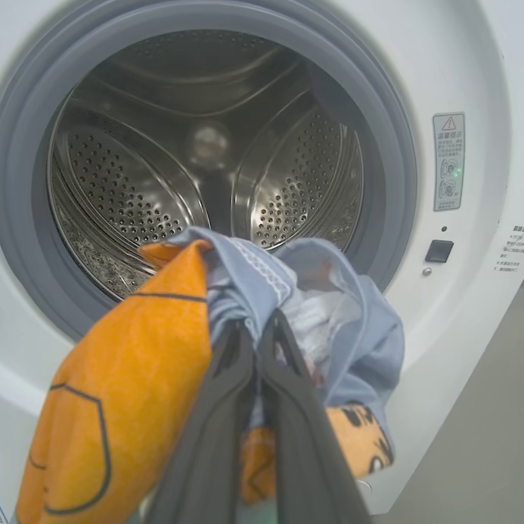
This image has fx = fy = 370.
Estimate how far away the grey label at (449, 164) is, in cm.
31.3
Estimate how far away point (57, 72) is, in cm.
22.3
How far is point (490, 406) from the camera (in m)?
0.791
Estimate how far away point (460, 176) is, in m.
0.310
